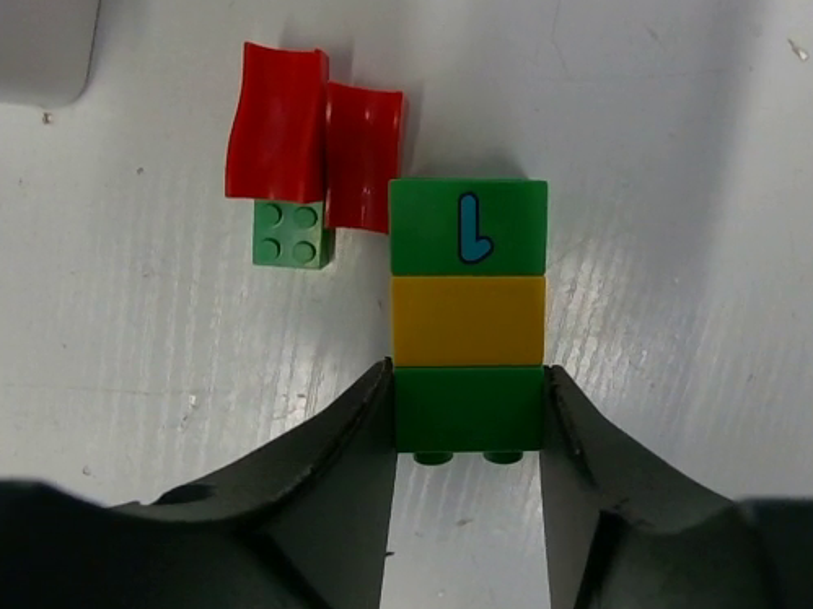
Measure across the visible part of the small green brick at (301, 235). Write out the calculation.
Real size ≈ 1.8 cm
Opposite edges: (252, 234), (332, 236)
Size in pixels = sqrt((332 - 252)^2 + (236 - 234)^2) = 80 px
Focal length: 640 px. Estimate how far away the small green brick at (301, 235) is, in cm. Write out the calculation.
Depth = focal length * real size / size in pixels = 640 * 1.8 / 80 = 14.4 cm
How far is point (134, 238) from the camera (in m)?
0.15
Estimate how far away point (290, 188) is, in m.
0.13
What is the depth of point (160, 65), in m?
0.15
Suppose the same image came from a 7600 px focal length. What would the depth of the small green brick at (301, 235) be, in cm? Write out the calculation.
Depth = focal length * real size / size in pixels = 7600 * 1.8 / 80 = 171.0 cm
